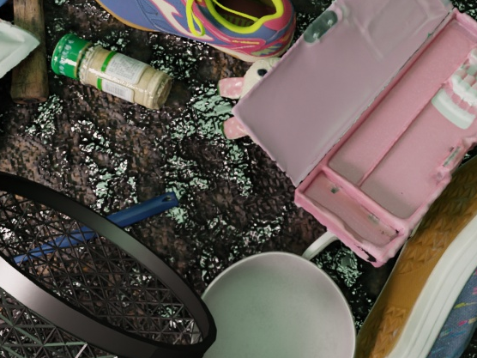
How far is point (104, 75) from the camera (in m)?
0.719
